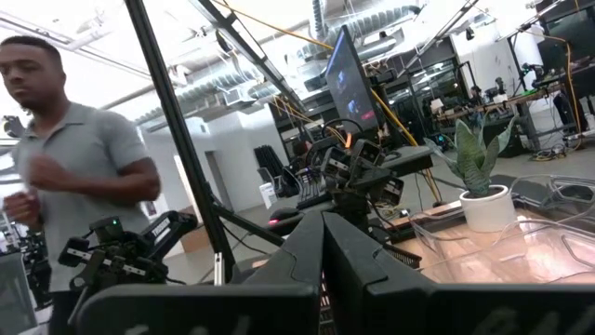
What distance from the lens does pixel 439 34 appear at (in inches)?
186.93

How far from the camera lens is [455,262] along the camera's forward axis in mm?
559

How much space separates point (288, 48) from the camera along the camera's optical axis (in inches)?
170.93

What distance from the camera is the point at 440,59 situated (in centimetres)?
479.7

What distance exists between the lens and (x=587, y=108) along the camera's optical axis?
12.046 feet

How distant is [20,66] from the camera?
0.872m

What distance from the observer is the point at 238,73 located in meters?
4.517

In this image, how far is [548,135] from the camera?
3904mm

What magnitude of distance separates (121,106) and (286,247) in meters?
4.905

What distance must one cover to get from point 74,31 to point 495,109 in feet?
17.024

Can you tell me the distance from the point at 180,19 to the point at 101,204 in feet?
9.771

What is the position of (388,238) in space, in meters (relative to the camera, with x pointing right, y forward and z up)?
(0.235, 0.762, -0.178)

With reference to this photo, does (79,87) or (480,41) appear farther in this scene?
(480,41)

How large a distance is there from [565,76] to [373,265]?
5043 mm

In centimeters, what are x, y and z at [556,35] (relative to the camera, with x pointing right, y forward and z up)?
(332.9, 380.7, 169.0)

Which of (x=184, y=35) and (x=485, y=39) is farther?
(x=485, y=39)

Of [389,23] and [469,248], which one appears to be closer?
[469,248]
